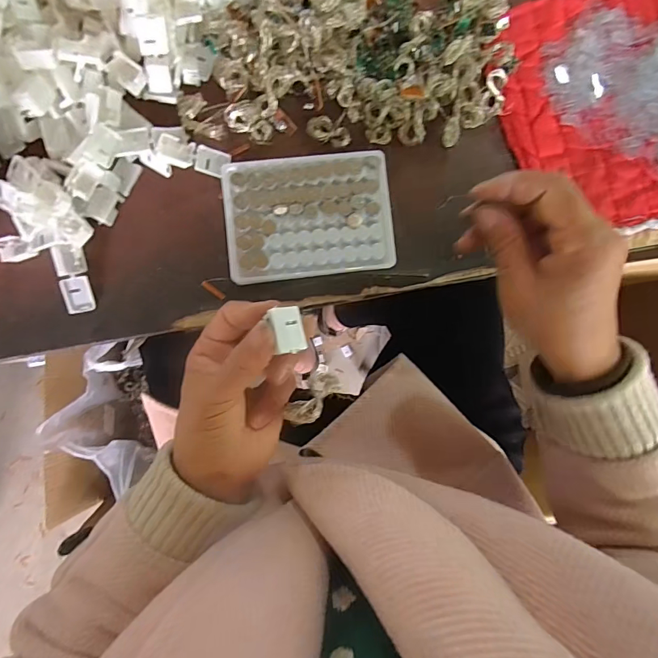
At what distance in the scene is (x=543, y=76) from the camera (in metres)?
0.36

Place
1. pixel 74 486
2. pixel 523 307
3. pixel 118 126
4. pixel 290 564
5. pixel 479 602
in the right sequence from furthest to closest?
pixel 74 486 → pixel 118 126 → pixel 523 307 → pixel 290 564 → pixel 479 602

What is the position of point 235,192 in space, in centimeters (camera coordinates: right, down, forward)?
(-7.5, -10.9, 32.7)

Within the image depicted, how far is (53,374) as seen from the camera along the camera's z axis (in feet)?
2.49

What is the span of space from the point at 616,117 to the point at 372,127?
21.2cm

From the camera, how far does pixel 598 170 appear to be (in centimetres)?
36.1

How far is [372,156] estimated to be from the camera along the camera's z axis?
0.33m

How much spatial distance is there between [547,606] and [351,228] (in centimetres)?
26.3

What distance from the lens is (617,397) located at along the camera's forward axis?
0.855 ft

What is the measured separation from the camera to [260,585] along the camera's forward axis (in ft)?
0.72

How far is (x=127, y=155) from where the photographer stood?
32.0 cm

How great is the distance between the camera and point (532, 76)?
357 millimetres

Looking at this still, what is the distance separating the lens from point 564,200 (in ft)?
0.74

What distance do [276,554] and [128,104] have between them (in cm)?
34.6

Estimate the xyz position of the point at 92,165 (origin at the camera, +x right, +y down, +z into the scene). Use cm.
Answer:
(-17.8, -12.3, 30.6)

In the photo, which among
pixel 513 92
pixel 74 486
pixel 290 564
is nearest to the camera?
pixel 290 564

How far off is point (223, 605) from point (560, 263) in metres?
0.26

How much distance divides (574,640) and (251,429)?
0.634 ft

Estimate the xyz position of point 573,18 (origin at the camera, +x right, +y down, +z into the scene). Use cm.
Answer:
(21.0, -26.9, 36.0)

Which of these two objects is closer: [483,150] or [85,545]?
[85,545]

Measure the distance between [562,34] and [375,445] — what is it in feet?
1.31

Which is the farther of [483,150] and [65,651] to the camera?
[483,150]

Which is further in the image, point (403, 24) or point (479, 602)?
point (403, 24)
